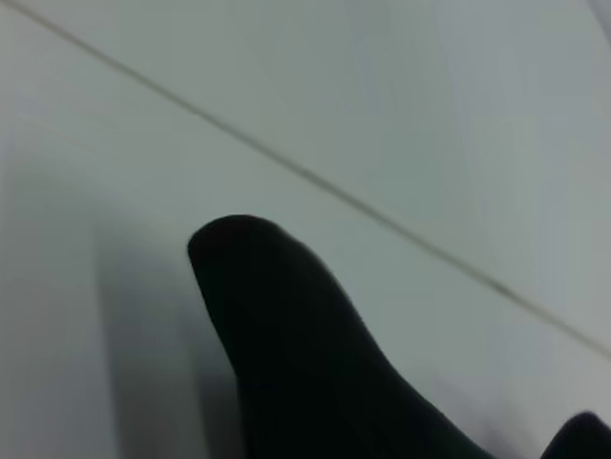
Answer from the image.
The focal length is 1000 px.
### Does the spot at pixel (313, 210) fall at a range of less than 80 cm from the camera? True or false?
true

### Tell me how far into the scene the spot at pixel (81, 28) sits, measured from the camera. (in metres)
0.297 m

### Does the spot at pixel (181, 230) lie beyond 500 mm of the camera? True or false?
false

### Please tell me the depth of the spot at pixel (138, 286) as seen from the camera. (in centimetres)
25.8 cm

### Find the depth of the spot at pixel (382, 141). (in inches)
17.4 in

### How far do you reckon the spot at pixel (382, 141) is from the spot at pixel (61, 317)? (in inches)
9.3 in

